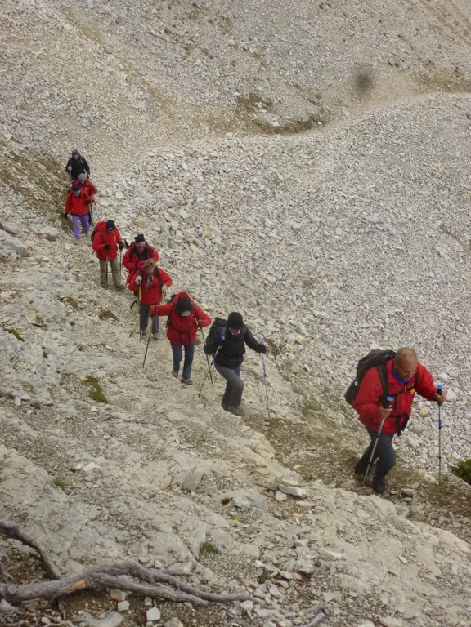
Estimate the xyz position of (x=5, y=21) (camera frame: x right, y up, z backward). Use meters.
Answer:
(-10.02, 12.72, -22.09)

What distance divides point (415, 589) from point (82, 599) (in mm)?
4324

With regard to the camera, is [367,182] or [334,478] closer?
[334,478]

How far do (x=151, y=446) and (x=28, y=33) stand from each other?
70.9ft

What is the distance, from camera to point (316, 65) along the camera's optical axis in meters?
31.5

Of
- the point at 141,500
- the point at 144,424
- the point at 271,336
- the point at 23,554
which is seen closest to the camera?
the point at 23,554

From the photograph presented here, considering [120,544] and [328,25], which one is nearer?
[120,544]

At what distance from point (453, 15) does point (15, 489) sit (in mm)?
49370

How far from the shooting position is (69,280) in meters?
13.5

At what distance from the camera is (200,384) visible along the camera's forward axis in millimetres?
12344

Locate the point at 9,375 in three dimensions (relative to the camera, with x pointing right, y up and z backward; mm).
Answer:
(-4068, -1111, -9133)

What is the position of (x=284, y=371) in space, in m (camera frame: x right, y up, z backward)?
(1.46, -1.72, -14.97)

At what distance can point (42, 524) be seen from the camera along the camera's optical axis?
6.00m

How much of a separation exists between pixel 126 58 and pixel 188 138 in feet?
19.0

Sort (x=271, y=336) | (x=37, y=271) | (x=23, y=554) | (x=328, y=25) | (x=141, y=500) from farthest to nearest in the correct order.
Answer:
1. (x=328, y=25)
2. (x=271, y=336)
3. (x=37, y=271)
4. (x=141, y=500)
5. (x=23, y=554)

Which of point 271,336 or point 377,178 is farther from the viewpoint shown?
point 377,178

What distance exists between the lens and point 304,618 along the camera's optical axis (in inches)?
230

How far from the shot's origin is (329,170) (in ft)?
77.4

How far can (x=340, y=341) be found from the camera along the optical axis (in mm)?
16812

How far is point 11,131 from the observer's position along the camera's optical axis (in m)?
18.3

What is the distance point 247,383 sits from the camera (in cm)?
1312

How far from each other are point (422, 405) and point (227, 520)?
1032 centimetres

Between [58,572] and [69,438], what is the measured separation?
292cm
